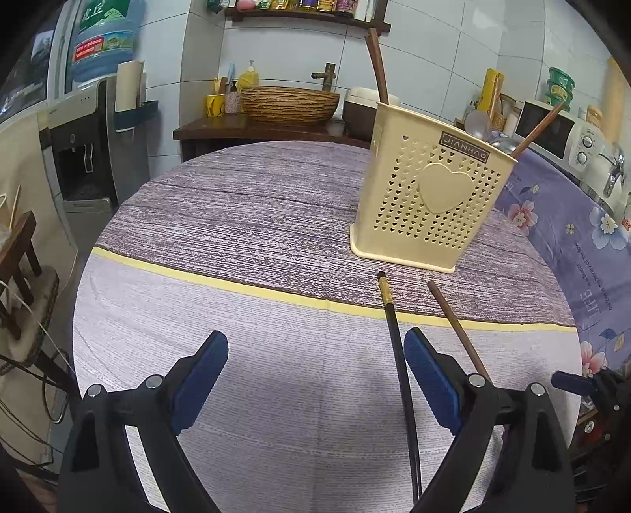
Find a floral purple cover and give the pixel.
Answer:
(584, 237)

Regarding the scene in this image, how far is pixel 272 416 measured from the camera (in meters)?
0.127

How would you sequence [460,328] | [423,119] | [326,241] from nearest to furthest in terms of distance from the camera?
[423,119], [460,328], [326,241]

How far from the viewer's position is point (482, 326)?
0.204 meters

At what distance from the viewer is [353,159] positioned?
512 mm

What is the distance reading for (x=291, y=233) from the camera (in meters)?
0.266

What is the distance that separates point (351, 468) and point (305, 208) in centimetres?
28.9

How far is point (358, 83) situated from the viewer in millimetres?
938

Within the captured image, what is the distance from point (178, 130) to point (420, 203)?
0.840m

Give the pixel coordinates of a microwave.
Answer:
(552, 130)

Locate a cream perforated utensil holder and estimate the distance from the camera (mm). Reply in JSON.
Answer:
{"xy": [428, 205], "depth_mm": 205}

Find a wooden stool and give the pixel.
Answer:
(20, 253)

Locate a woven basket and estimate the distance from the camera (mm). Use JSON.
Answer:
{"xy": [290, 103], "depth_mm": 661}

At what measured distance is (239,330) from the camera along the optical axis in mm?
170

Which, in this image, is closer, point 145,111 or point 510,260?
point 510,260

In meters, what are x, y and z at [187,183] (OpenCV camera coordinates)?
(-0.203, -0.128, 0.328)

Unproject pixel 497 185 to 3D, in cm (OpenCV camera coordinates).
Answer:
(17.5, -7.7, 17.7)

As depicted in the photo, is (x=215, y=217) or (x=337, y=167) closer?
(x=215, y=217)

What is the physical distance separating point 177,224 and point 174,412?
0.239m

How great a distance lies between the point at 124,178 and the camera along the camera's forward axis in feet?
2.047

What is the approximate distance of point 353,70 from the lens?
886 mm

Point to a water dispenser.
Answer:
(91, 130)
